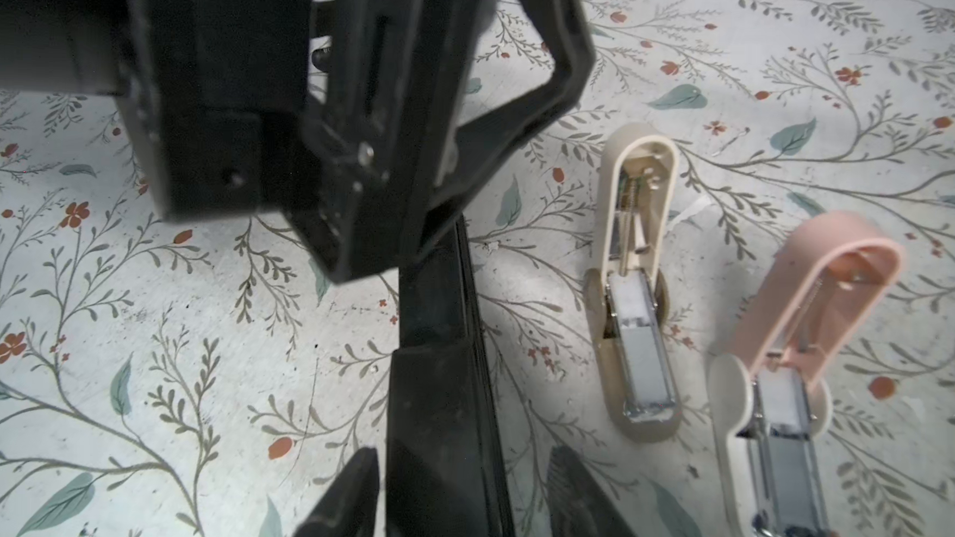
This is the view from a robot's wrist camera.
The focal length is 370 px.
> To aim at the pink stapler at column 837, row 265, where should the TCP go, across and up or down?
right 11.2 centimetres, up 3.7 centimetres
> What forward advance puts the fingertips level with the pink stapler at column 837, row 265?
3.3 centimetres
